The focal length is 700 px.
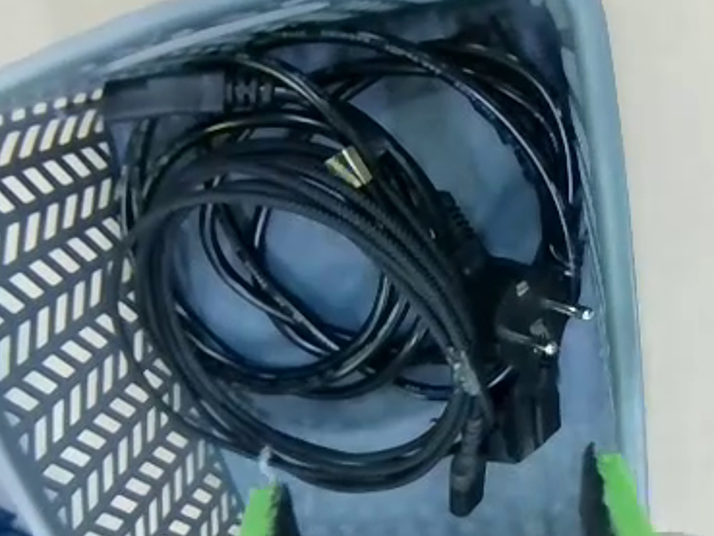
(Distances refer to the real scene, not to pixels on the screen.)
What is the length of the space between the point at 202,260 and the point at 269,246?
35mm

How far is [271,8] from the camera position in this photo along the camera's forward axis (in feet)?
0.544

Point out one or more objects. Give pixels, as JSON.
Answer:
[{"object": "cables", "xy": [345, 269]}]

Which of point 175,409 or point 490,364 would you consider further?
point 175,409

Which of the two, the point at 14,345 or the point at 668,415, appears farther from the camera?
the point at 668,415

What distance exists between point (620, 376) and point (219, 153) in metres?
0.160

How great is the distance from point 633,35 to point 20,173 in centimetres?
24.1

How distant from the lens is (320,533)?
0.368 metres

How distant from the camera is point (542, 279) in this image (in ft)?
0.813

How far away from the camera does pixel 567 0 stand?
127 mm

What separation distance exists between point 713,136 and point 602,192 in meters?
0.135

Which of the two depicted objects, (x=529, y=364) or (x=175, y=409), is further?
(x=175, y=409)

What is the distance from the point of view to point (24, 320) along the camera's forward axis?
0.831ft

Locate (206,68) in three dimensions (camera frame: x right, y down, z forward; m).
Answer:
(-0.053, -0.068, 0.231)

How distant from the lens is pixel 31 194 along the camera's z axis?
0.265 m

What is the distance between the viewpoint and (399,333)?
27.8 cm

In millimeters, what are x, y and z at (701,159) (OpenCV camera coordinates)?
(131, -44, 246)

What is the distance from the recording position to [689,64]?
0.234m
